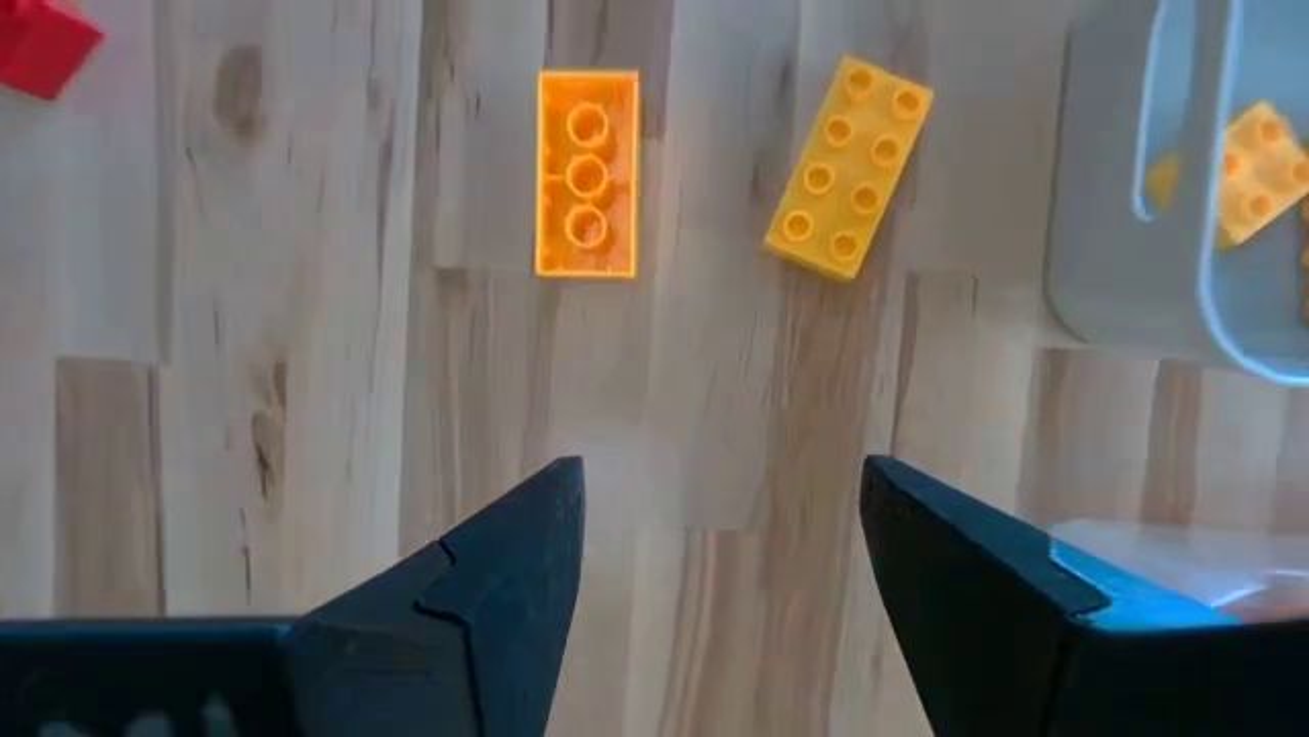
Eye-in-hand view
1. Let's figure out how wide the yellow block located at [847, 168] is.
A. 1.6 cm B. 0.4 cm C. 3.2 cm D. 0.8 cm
C.
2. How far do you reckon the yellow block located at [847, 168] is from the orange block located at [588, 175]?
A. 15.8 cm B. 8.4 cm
B.
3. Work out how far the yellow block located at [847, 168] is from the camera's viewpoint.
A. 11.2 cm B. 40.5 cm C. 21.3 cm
C.
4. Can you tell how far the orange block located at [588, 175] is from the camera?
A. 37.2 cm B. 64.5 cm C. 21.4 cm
C.
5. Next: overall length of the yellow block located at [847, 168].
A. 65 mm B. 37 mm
A.
